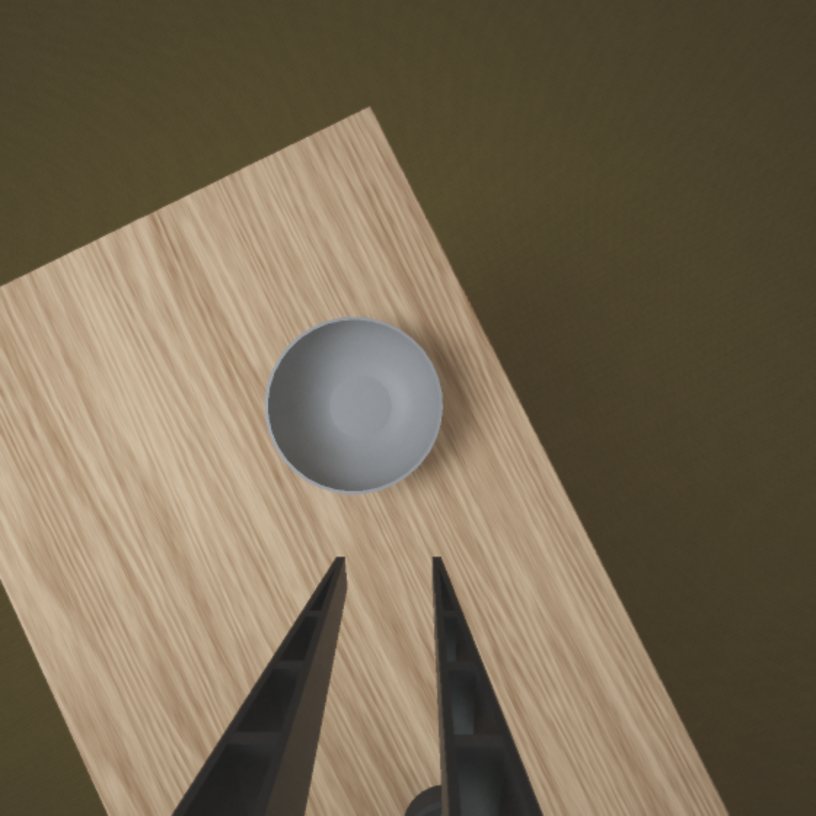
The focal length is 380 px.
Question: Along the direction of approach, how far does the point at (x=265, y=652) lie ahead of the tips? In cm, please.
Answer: ~18.5cm

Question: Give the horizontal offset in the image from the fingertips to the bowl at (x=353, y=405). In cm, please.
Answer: left 5.7cm

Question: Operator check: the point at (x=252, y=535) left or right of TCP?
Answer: left

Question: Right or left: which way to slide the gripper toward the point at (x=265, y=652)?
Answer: left

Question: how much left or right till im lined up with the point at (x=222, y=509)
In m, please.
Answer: left 0.194m

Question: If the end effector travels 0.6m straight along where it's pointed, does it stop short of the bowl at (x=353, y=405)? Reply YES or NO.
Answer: NO

